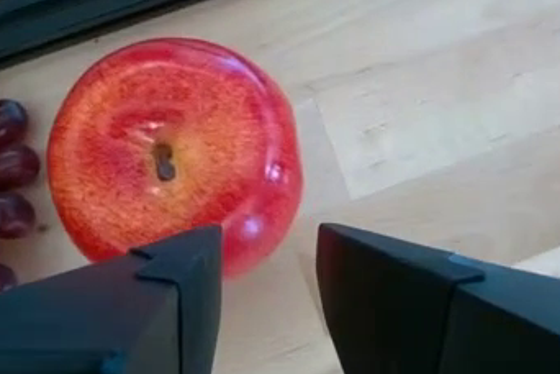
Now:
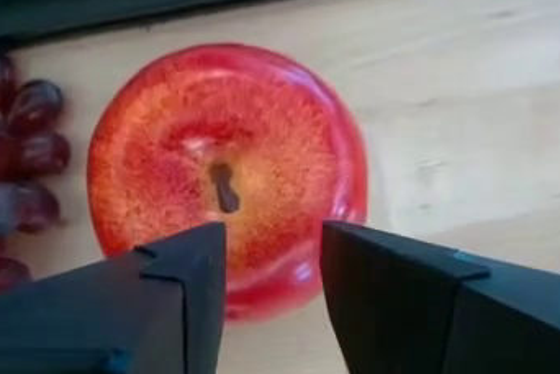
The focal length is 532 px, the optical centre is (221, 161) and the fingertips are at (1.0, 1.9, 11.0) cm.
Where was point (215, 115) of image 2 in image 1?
[148, 101]
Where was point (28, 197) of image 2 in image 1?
[4, 206]
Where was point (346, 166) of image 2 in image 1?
[273, 129]
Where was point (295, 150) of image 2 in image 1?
[222, 120]
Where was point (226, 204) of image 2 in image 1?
[162, 173]
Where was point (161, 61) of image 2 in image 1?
[99, 62]
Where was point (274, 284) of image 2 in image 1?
[224, 244]
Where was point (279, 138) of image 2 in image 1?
[206, 112]
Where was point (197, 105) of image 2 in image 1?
[132, 95]
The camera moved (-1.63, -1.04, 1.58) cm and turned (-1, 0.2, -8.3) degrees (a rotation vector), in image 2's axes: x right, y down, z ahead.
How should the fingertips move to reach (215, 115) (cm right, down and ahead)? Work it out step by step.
In image 1: (148, 101)
Lens distortion: small
With the camera's turn undone = (148, 101) rotated by (1, -0.2, 8.3) degrees = (156, 81)
Parallax in x = 156 - 215 = -59 px
Pixels from centre = 156 - 221 = -65 px
Depth = (focal length · move right - pixels from centre · move ahead) / parallax = (532 · (-1.63) - (-65) · 1.58) / (-59) = (-867.16 - (-102.7)) / (-59) = -764.46 / (-59) = 13.0 cm
Right of the camera = (x - centre x) · depth / focal length = (215 - 221) · 13.0 / 532 = -0.1 cm
Down from the camera = (y - centre y) · depth / focal length = (115 - 161) · 13.0 / 532 = -1.1 cm
Offset = (right, down, depth) - fingertips = (-0.1, -1.1, 13.0) - (1.0, 1.9, 11.0) = (-1.1, -3.0, 2.0) cm
Is that point where the fingertips would close? no
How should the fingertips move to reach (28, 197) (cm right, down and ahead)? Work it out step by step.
In image 1: (4, 206)
Lens distortion: small
With the camera's turn undone = (4, 206) rotated by (1, -0.2, 8.3) degrees = (-2, 165)
Parallax in y = 165 - 197 = -32 px
Pixels from centre = 165 - 161 = 4 px
Depth = (focal length · move down - pixels from centre · move ahead) / parallax = (532 · (-1.04) - 4 · 1.58) / (-32) = (-553.28 - 6.32) / (-32) = -559.6 / (-32) = 17.5 cm
Right of the camera = (x - centre x) · depth / focal length = (28 - 221) · 17.5 / 532 = -6.3 cm
Down from the camera = (y - centre y) · depth / focal length = (197 - 161) · 17.5 / 532 = 1.2 cm
Offset = (right, down, depth) - fingertips = (-6.3, 1.2, 17.5) - (1.0, 1.9, 11.0) = (-7.3, -0.7, 6.5) cm
Is that point where the fingertips would close? no
